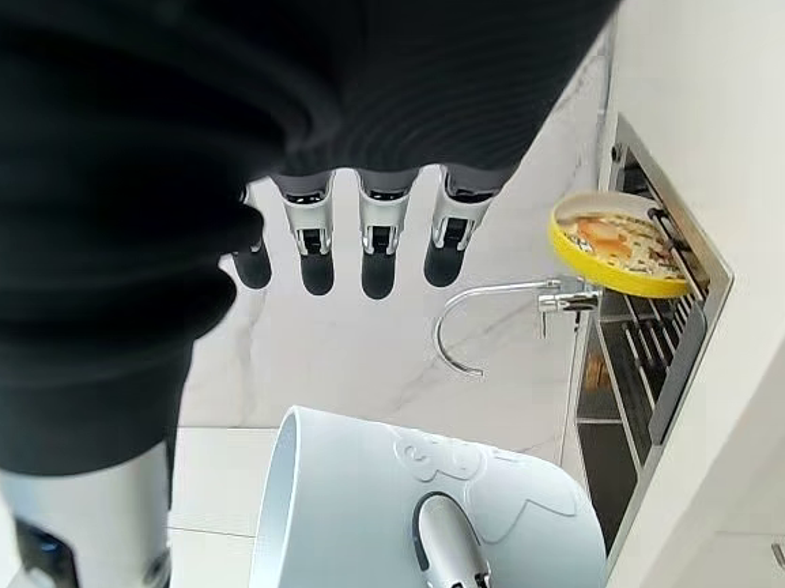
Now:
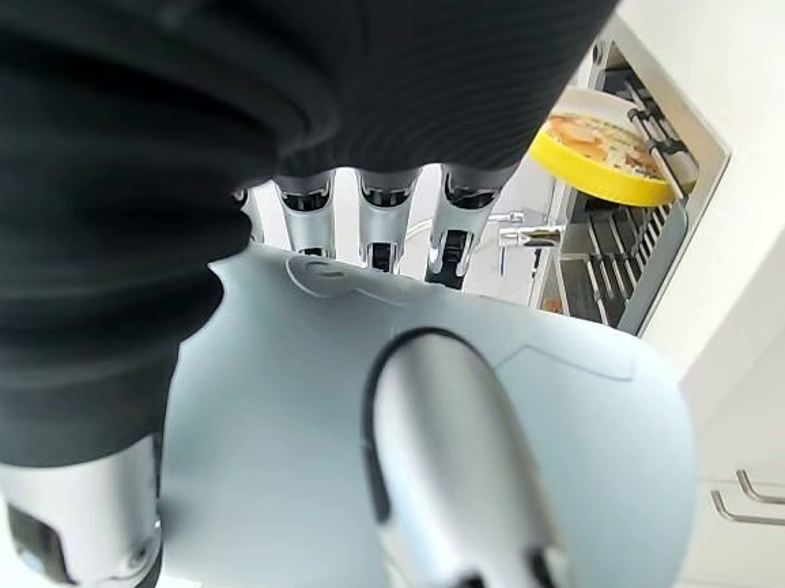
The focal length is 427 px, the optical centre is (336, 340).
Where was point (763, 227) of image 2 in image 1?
[766, 342]
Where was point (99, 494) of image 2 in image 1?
on the gripper
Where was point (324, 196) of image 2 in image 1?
on the gripper
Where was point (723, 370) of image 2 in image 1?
[753, 453]
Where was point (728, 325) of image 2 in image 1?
[749, 418]
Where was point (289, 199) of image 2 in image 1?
on the gripper
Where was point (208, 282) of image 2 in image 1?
on the gripper
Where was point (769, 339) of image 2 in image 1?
out of view
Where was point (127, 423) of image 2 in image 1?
on the gripper
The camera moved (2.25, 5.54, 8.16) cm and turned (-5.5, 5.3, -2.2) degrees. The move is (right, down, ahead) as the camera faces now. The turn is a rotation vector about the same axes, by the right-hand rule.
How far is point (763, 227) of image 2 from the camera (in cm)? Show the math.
In image 1: (766, 342)
Lens distortion: small
Without the rotation = (766, 342) rotated by (5.5, -5.3, 2.2) degrees = (694, 317)
Shift in y = 317 - 227 = 90 px
Pixels from centre = 317 - 340 = -23 px
Depth = (focal length × move down - pixels from centre × move ahead) / shift = (427 × 5.54 - (-23) × 8.16) / 90 = (2365.58 - (-187.68)) / 90 = 2553.26 / 90 = 28.4 cm
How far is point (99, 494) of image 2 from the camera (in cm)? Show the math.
In image 1: it moves with the camera, so can't triangulate
Estimated depth ≈ 7.0 cm
